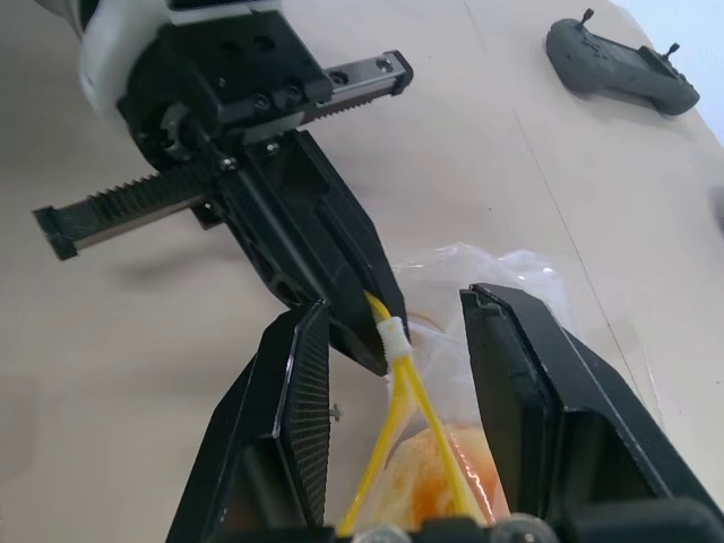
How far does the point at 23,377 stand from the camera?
13.2cm

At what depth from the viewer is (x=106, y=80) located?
12.3 cm

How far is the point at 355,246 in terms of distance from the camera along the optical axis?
12.4 centimetres

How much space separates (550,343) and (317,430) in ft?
0.14

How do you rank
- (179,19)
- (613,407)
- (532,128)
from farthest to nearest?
(532,128) > (179,19) > (613,407)

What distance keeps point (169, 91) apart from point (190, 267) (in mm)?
62

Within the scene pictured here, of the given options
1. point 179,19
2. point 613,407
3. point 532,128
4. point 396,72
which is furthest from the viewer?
point 532,128

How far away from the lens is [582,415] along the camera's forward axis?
0.195ft

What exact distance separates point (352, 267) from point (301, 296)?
0.02 metres

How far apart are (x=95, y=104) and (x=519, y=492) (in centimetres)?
14.7

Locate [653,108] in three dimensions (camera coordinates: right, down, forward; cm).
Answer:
(33.6, -18.8, 49.9)

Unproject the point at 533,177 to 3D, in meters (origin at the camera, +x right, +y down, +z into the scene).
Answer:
(0.126, -0.069, 0.317)

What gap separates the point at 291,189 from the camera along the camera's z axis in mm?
124

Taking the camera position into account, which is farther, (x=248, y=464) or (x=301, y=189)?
(x=301, y=189)

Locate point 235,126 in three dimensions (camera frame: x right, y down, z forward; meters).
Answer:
(-0.031, -0.038, 0.113)

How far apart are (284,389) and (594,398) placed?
4.4cm

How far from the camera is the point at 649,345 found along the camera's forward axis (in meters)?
0.28

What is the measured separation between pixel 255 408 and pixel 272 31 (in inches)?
4.22

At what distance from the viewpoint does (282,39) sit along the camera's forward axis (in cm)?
12.6

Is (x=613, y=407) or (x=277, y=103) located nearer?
(x=613, y=407)

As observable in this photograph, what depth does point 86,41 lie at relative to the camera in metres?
0.12

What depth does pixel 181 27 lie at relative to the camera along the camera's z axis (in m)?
0.11

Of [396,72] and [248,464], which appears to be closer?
[248,464]
